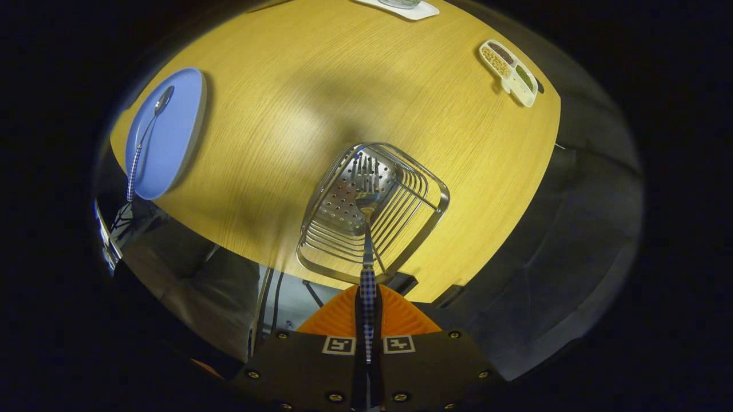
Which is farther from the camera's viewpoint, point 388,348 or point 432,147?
point 432,147

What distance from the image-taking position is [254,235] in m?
0.198

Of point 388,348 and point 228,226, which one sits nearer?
point 388,348

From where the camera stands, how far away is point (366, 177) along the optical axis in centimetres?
19.6

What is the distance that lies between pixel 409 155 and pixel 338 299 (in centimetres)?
17.7

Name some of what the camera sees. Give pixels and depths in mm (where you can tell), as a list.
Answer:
- fork (366, 229)
- divided snack dish (523, 88)
- blue plate (178, 137)
- spoon (145, 134)
- wooden table (320, 80): 138 mm
- wire cutlery holder (420, 220)

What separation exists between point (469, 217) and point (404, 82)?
0.233 metres

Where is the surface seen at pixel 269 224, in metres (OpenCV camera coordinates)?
(-0.118, 0.015, 0.197)

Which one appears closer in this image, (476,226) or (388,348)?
(388,348)

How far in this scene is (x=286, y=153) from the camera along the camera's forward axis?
6.56 inches

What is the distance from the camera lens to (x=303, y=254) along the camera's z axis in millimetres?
226

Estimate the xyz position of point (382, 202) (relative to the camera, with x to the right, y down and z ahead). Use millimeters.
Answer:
(13, -15, 214)

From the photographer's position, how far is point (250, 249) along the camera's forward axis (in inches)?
8.05

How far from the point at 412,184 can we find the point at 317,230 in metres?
0.126

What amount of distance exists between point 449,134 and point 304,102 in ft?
0.557

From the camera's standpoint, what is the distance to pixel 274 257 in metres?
0.218

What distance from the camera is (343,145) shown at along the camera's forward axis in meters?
0.177

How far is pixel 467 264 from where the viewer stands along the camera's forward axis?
31.8 centimetres
